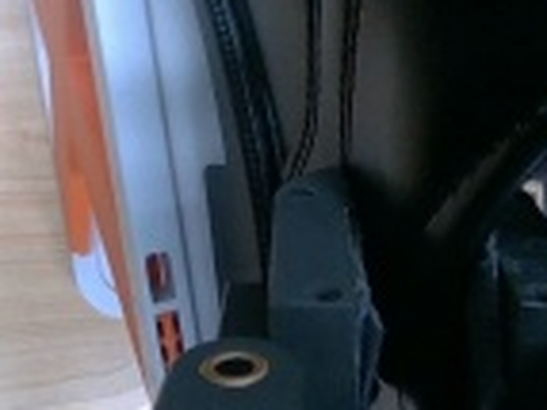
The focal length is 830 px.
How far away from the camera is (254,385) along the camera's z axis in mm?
73

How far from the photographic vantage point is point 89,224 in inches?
11.85

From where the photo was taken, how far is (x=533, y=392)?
0.084m

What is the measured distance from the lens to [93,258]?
316mm

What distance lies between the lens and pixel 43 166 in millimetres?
317

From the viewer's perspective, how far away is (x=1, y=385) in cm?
32.6

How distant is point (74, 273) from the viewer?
32.6 cm

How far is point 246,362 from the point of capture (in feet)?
0.251

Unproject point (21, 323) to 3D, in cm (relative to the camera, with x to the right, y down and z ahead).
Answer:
(-9.7, 4.6, 32.4)

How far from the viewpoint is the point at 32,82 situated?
310 millimetres

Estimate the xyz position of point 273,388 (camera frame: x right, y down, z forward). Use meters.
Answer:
(0.000, 0.016, 0.072)
